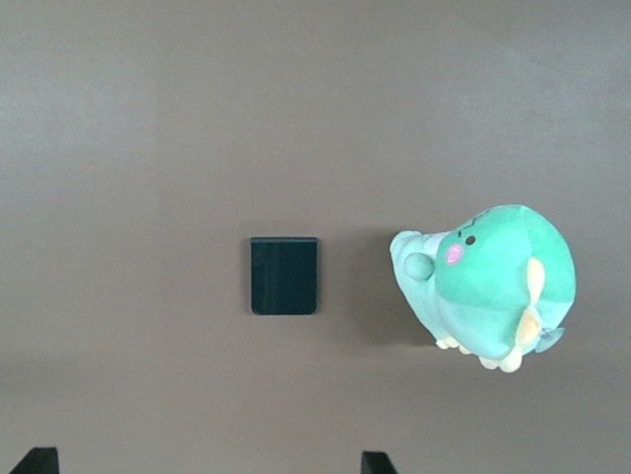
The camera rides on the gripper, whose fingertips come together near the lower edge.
In the end effector's own frame, reaching the plush takes a move of 20 cm to the right, 3 cm up and 23 cm forward.
